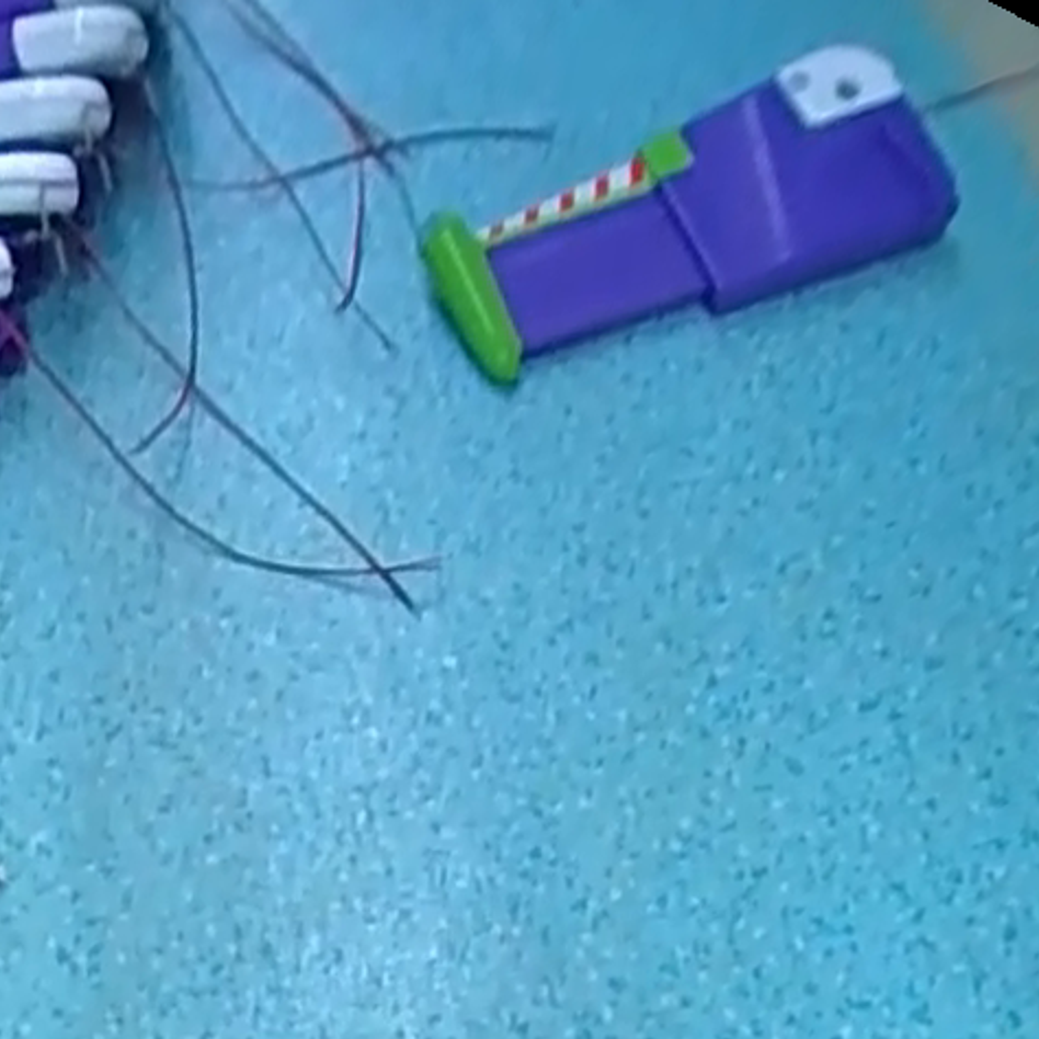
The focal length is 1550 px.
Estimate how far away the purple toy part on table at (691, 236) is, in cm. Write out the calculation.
Edges: (448, 324), (921, 118)
Real size ≈ 11.9 cm
Size in the image = sqrt((921 - 448)^2 + (324 - 118)^2) = 516 px
Depth = focal length * real size / size in the image = 1550 * 11.9 / 516 = 35.7 cm
